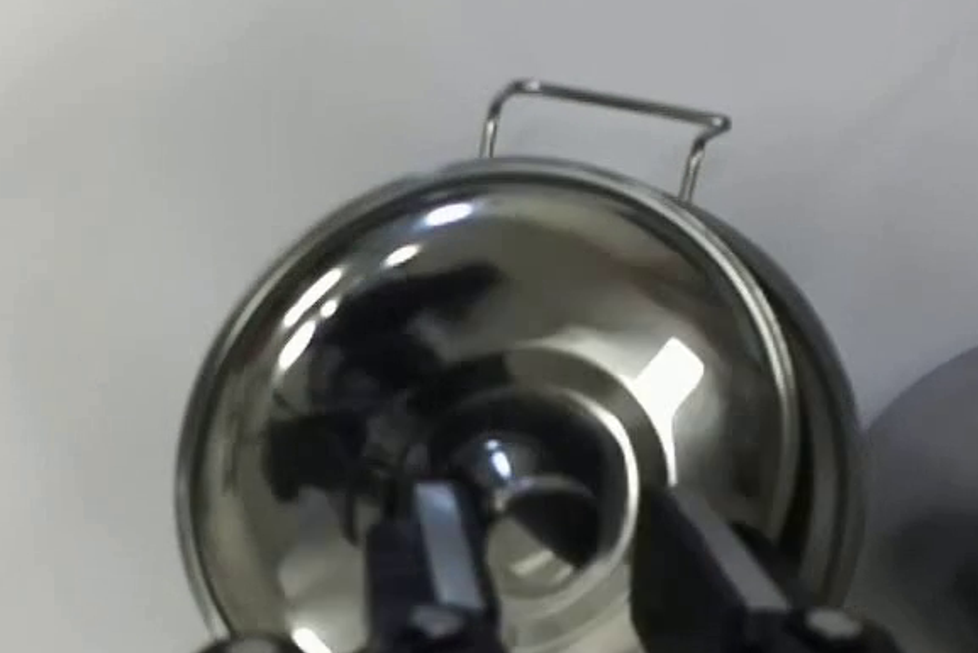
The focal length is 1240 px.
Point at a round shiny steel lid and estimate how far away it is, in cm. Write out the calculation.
Position in the image: (509, 333)
Opposite edges: (214, 347), (793, 505)
Apparent size = sqrt((793 - 214)^2 + (505 - 347)^2) = 600 px
Actual size ≈ 8.8 cm
Distance from the camera = focal length * actual size / apparent size = 1240 * 8.8 / 600 = 18.2 cm
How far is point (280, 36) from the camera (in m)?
0.214
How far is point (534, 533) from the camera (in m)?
0.181
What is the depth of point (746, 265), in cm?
17.7
